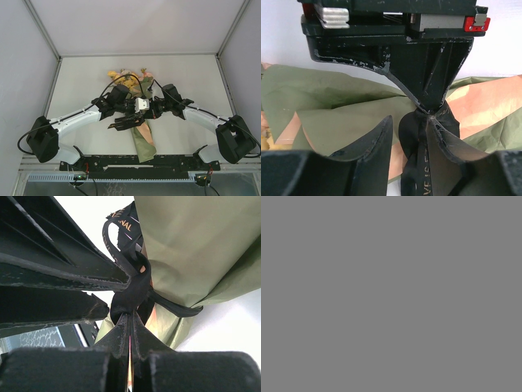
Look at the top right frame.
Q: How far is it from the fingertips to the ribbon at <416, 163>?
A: The distance separating the ribbon at <416, 163> from the fingertips is 69 millimeters.
